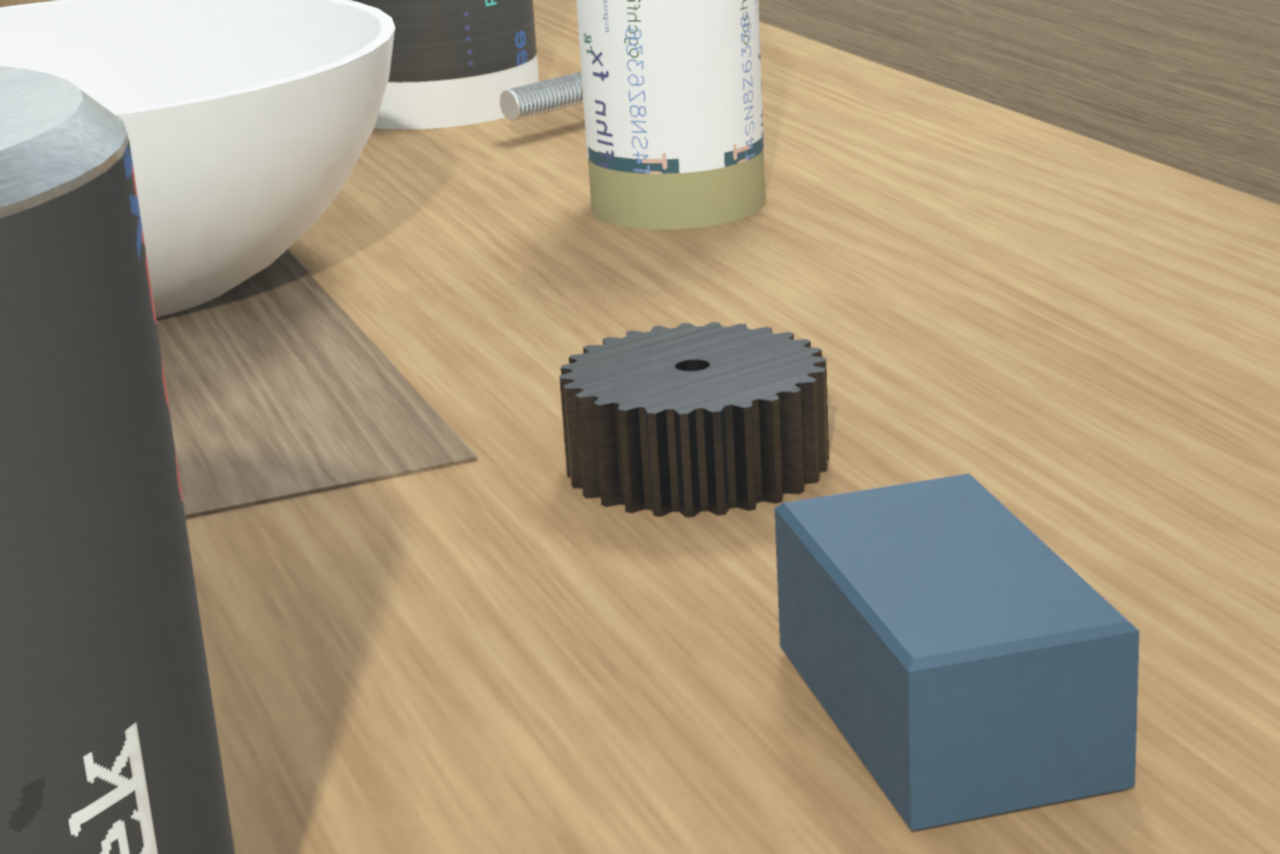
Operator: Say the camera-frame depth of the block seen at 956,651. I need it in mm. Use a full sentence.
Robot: In this image, the depth of the block seen at 956,651 is roughly 279 mm.
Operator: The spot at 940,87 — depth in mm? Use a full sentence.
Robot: The spot at 940,87 has a depth from the camera of 696 mm.
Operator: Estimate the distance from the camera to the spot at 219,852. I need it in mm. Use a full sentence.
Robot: From where the picture was taken, the spot at 219,852 is about 250 mm away.
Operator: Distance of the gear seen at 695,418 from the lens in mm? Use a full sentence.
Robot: The gear seen at 695,418 lies at roughly 384 mm from the camera.
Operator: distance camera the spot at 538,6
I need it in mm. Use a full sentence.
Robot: From where the picture was taken, the spot at 538,6 is about 874 mm away.
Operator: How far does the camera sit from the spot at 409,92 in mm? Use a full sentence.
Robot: Looking through the camera, the spot at 409,92 is about 681 mm away.
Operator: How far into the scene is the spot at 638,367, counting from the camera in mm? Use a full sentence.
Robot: The spot at 638,367 sits 405 mm from the camera.
